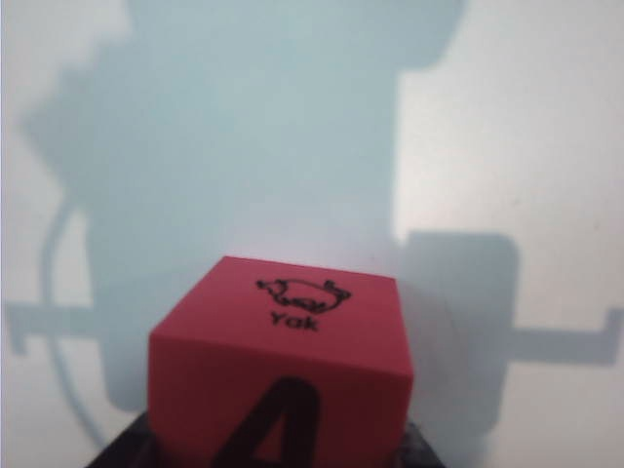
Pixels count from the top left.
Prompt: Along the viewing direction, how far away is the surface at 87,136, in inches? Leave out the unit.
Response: 5.0

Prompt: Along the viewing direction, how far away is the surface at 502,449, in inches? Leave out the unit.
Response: 5.6

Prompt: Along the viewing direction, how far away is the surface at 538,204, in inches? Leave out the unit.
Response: 4.8

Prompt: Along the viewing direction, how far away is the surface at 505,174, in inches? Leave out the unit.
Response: 4.8

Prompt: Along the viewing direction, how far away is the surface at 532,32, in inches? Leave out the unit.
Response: 4.4

